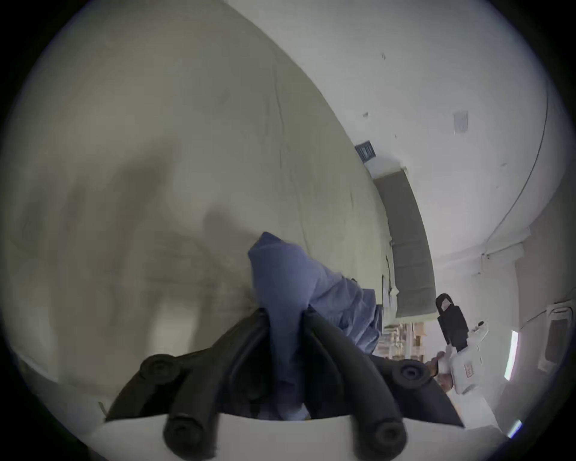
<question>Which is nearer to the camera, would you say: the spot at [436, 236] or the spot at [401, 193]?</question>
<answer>The spot at [401, 193]</answer>
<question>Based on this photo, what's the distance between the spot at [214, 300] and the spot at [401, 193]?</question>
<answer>57.1 inches</answer>
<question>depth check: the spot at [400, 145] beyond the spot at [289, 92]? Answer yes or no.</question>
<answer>Yes</answer>
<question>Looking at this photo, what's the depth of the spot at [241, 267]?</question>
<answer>6.3 inches</answer>
